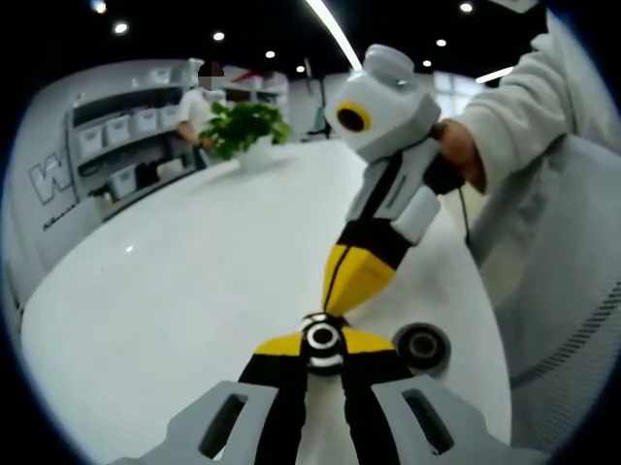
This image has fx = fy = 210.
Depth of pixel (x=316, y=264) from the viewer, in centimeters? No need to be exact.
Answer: 22
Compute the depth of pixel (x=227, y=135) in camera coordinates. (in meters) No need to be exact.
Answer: 0.62
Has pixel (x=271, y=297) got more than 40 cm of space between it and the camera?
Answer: Nope.
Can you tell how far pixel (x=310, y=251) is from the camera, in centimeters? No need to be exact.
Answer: 24
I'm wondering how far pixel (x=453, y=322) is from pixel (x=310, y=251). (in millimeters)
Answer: 171
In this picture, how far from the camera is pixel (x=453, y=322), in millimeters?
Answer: 133
